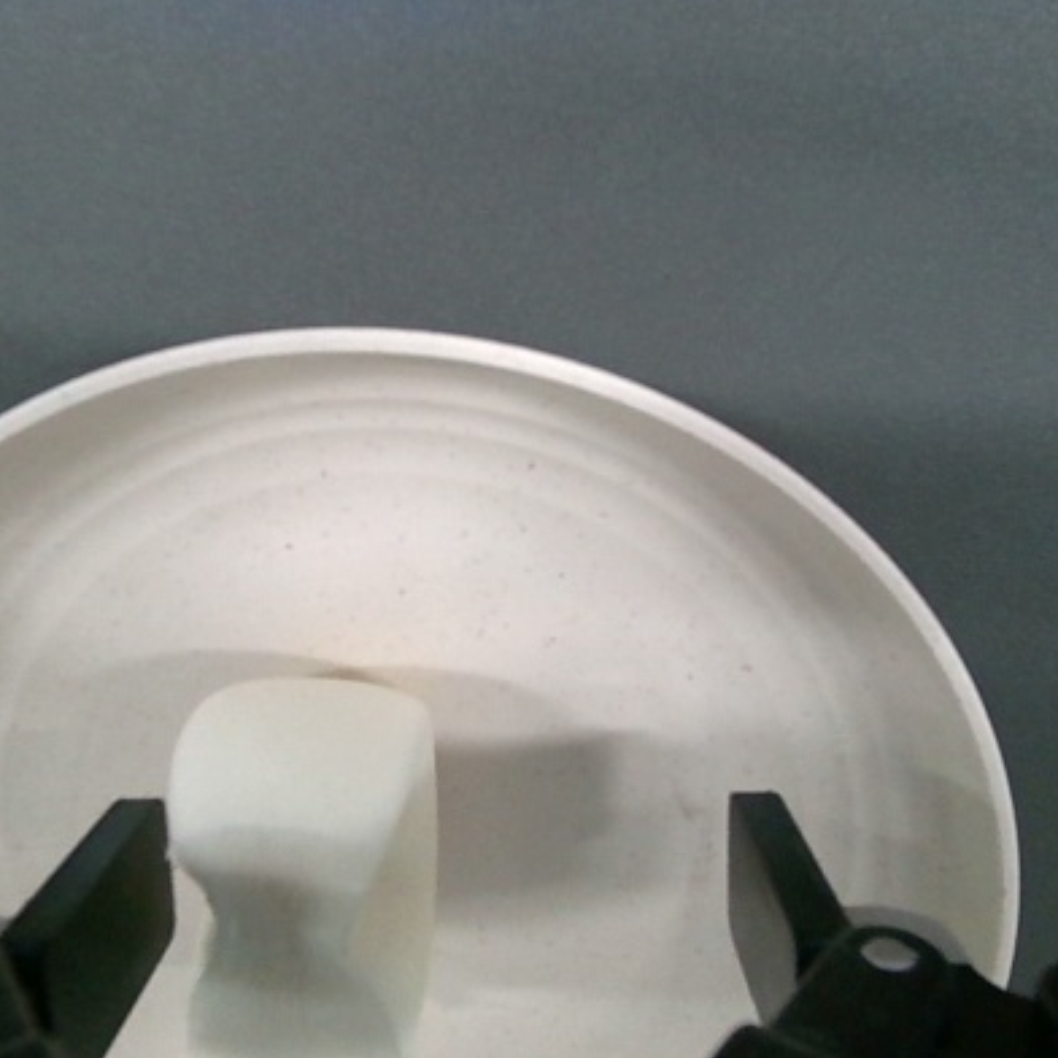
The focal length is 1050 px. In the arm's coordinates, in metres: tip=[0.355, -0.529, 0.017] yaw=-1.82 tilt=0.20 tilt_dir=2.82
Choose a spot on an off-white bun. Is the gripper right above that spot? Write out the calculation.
Off-white bun: pixel (311, 856)
Where the gripper would land: (461, 790)
Offset right in the image ≈ -0.018 m
Offset up in the image ≈ 0.017 m (measured parallel to the ground, though from here the point appears below the landing spot)
Image right, in the arm's axes = (cos(yaw), sin(yaw)) = (cos(-1.82), sin(-1.82)) = (-0.247, -0.969)
Image up, in the arm's axes = (-sin(yaw), cos(yaw)) = (0.969, -0.247)
Move = offset right * image right + offset up * image up = -0.018 * (-0.247, -0.969) + 0.017 * (0.969, -0.247) = (0.021, 0.013) m
Goal = tip + move = (0.355, -0.529) + (0.021, 0.013) = (0.376, -0.516) m
Length of the move = sqrt(0.021^2 + 0.013^2) = 0.025 m
Lined up (within 0.02 m)? 0.025 >= 0.02, so no
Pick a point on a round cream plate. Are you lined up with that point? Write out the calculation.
Round cream plate: pixel (457, 492)
Where the gripper would land: (461, 790)
Offset right in the image ≈ 0.002 m
Offset up in the image ≈ 0.057 m
Image right, in the arm's axes = (cos(yaw), sin(yaw)) = (cos(-1.82), sin(-1.82)) = (-0.247, -0.969)
Image up, in the arm's axes = (-sin(yaw), cos(yaw)) = (0.969, -0.247)
Move = offset right * image right + offset up * image up = 0.002 * (-0.247, -0.969) + 0.057 * (0.969, -0.247) = (0.055, -0.016) m
Goal = tip + move = (0.355, -0.529) + (0.055, -0.016) = (0.410, -0.545) m
Length of the move = sqrt(0.055^2 + (-0.016)^2) = 0.057 m
Lined up (within 0.02 m)? 0.057 >= 0.02, so no
